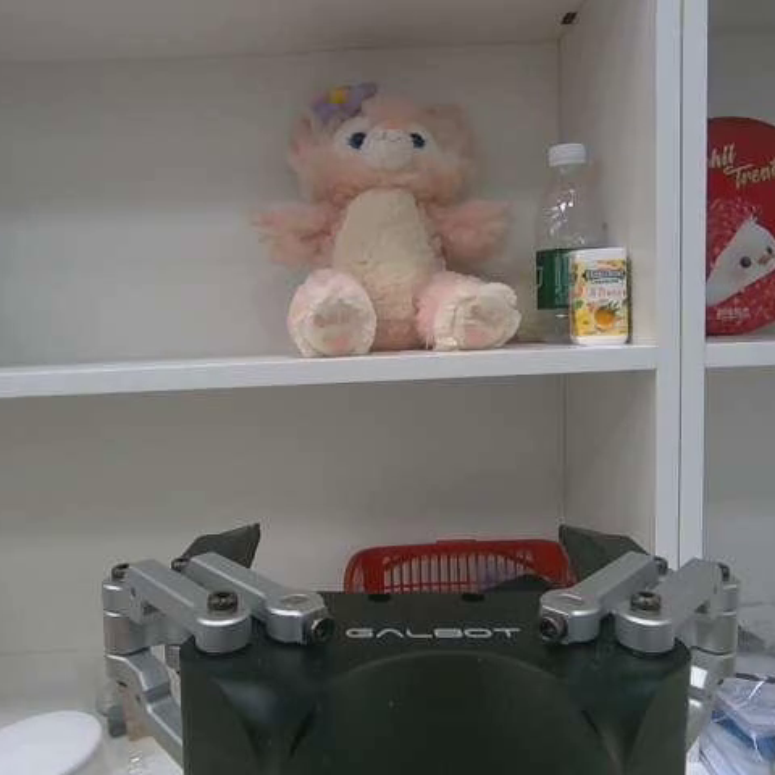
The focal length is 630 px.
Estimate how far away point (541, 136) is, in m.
0.69
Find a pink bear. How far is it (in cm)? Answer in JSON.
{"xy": [385, 226], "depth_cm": 58.1}
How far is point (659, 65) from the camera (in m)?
0.46
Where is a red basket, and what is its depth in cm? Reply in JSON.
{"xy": [456, 565], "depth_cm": 73.0}
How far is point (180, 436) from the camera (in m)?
0.72
